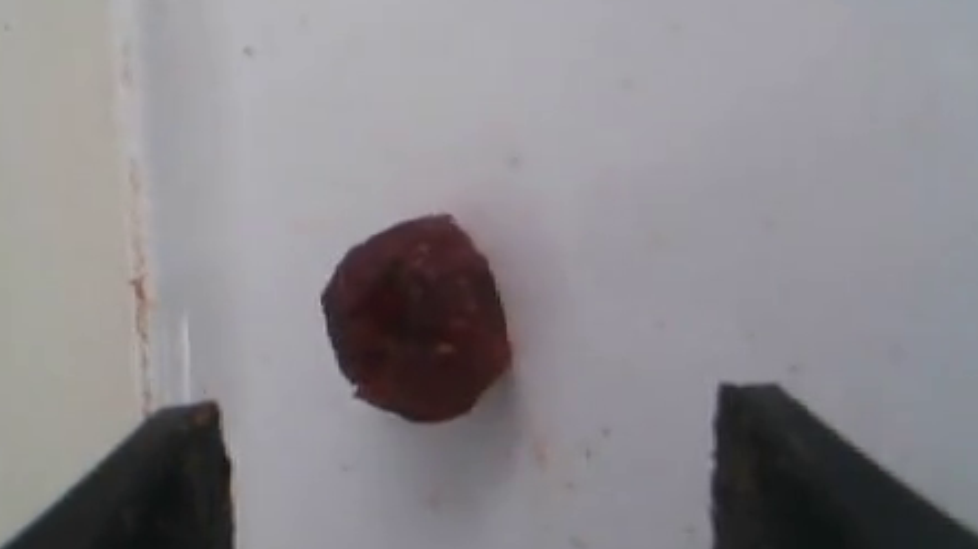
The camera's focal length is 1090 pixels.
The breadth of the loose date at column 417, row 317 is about 2.6 centimeters.
